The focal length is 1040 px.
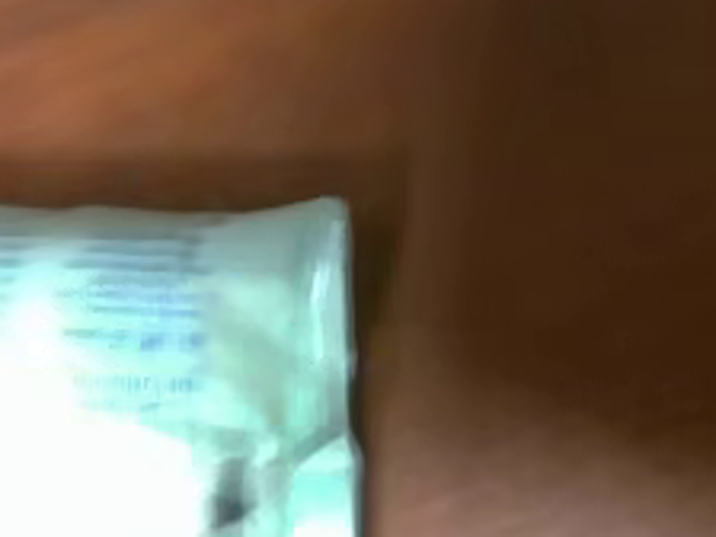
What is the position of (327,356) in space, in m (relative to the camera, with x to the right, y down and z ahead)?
(-0.003, 0.012, 0.142)

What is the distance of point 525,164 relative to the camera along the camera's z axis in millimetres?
151

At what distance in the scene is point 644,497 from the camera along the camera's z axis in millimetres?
142

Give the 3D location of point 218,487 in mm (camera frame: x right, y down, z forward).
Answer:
(-18, 29, 140)

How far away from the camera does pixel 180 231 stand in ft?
0.492

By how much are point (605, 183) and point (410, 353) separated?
0.124 ft

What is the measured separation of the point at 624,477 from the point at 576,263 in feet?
0.104

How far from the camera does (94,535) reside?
0.466 feet

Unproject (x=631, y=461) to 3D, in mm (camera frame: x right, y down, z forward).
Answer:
(39, 28, 143)

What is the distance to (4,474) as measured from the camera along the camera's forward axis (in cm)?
14.5

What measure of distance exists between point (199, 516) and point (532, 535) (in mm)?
46

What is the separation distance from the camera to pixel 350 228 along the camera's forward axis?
0.158 metres

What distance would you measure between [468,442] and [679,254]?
0.041 m

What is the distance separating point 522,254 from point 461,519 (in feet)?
0.130

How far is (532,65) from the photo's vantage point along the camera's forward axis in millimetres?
152

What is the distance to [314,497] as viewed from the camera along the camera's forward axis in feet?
0.463

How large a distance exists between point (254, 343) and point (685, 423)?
6.1 centimetres

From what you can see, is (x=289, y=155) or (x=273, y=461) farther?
(x=289, y=155)

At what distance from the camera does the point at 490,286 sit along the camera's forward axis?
0.496ft
